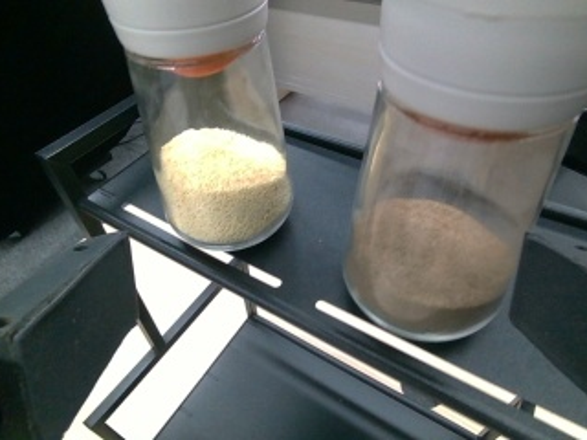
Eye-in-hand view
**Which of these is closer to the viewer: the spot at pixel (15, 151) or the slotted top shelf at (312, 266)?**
The slotted top shelf at (312, 266).

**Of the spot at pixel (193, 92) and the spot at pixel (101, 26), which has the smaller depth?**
The spot at pixel (193, 92).

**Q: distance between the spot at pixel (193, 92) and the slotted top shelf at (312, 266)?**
3.9in.

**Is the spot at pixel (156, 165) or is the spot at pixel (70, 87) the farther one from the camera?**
The spot at pixel (70, 87).

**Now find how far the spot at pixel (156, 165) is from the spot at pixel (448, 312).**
5.6in.

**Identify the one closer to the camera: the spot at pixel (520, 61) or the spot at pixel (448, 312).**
The spot at pixel (520, 61).

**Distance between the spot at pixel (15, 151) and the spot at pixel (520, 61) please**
57.7in.

